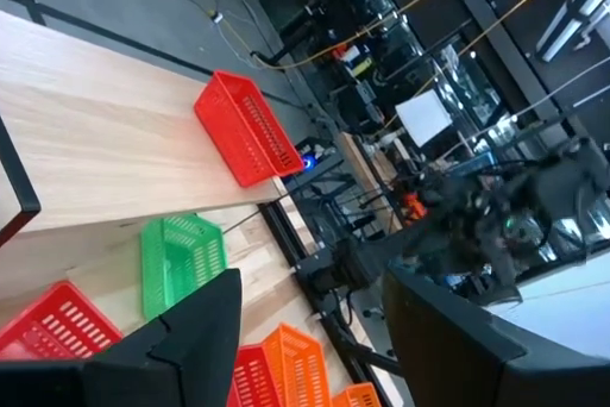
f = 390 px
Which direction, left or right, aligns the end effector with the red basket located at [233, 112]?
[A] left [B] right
[A]
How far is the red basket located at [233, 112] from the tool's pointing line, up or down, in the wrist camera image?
Up: 0.6 inches.
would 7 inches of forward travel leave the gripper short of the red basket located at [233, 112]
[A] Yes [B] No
[A]
